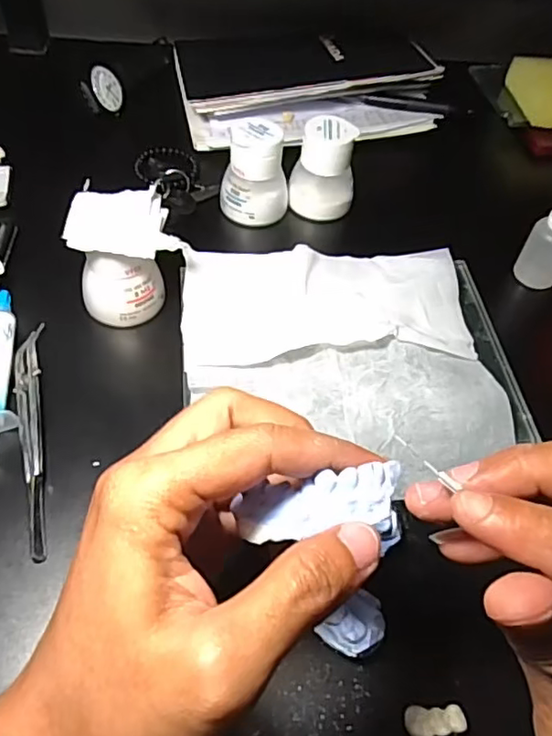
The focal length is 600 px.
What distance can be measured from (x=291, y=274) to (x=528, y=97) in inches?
12.77

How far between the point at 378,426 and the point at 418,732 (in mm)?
143

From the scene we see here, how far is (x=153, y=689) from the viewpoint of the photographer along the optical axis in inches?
6.09

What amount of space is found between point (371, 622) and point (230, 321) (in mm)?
181

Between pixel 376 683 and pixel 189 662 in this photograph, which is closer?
pixel 189 662

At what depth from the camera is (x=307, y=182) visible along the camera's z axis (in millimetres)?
451

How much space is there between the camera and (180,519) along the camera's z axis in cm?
18.0

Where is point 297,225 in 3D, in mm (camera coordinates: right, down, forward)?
(17, -114, 472)

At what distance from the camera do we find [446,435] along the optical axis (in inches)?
12.90

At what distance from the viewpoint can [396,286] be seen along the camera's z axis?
384mm

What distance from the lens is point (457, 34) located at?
564 millimetres

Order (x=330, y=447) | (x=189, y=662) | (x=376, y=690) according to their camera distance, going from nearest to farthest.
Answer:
(x=189, y=662)
(x=330, y=447)
(x=376, y=690)

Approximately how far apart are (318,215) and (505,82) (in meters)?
0.263

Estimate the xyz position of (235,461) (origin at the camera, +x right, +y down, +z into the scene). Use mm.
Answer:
(-13, 29, 186)

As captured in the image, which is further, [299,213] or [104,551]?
[299,213]

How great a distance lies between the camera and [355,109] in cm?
52.0

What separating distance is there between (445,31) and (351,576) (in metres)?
0.563

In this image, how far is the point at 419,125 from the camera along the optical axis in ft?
1.689

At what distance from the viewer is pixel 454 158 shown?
55.1 cm

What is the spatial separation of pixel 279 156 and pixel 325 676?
323mm

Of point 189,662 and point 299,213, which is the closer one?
point 189,662

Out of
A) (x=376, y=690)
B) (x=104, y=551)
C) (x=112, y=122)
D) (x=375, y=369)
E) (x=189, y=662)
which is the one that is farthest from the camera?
(x=112, y=122)

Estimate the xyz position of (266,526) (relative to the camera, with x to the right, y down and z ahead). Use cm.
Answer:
(-0.3, 5.5, 20.6)
